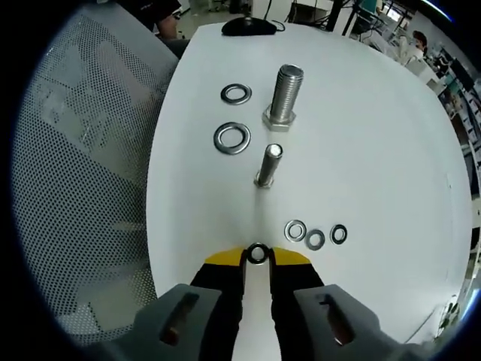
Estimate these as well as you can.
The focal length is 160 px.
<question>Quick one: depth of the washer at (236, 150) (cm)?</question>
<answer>14.6 centimeters or so.</answer>
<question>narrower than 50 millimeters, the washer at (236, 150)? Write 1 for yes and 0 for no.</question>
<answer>1</answer>
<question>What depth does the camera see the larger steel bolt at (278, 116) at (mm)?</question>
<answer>138 millimeters.</answer>
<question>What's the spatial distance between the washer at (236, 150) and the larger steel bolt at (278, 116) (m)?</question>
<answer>Best guess: 0.050 meters.</answer>
